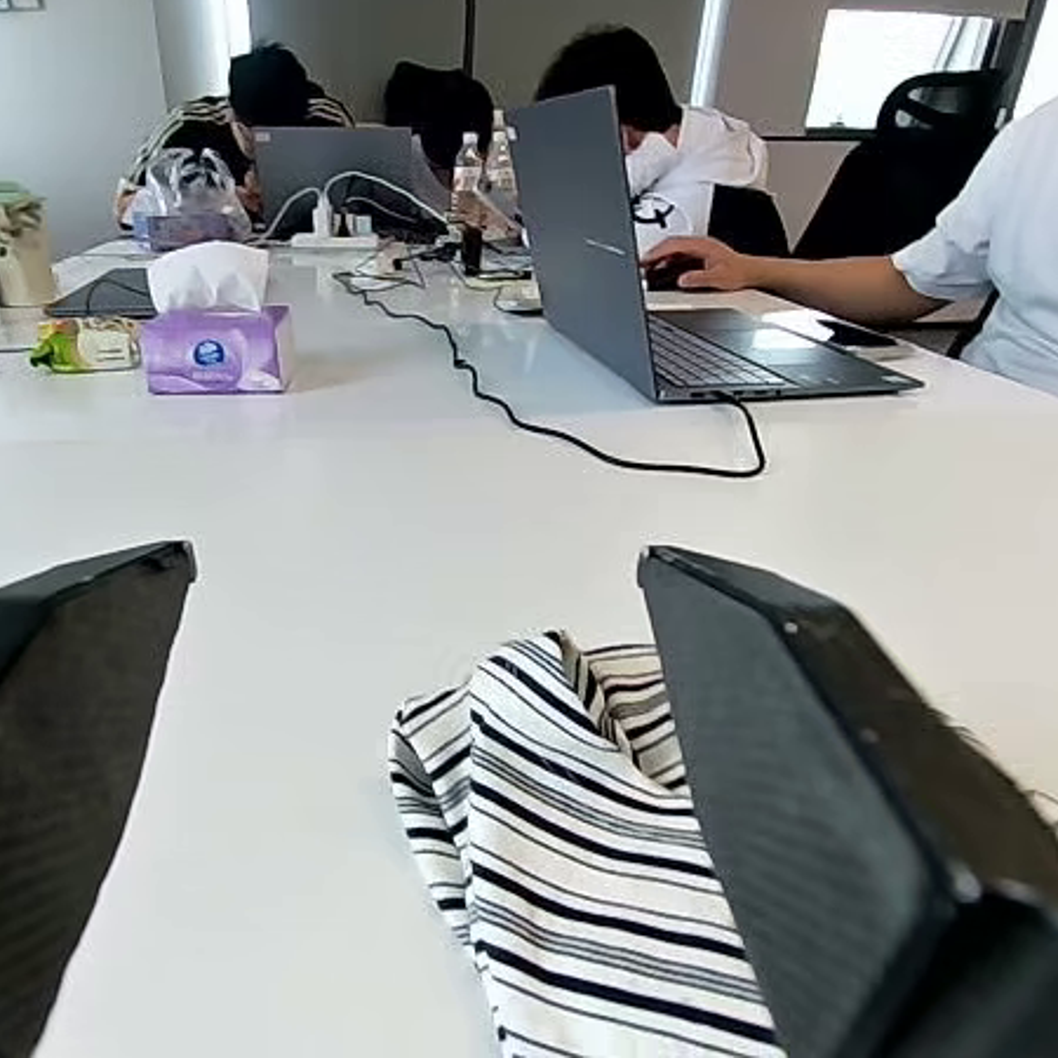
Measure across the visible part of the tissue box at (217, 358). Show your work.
Actual span ≈ 6.9 cm
Edges: (215, 311), (219, 393)
Span in pixels = √((219 − 215)² + (393 − 311)²) = 82 px
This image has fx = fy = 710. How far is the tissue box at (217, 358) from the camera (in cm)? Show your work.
Distance = focal length × actual span / span in pixels = 710 × 6.9 / 82 = 59.7 cm
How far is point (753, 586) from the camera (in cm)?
7.6
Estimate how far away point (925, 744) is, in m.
0.056
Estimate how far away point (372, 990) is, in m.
0.192
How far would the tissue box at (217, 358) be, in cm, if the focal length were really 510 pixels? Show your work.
Distance = focal length × actual span / span in pixels = 510 × 6.9 / 82 = 42.9 cm
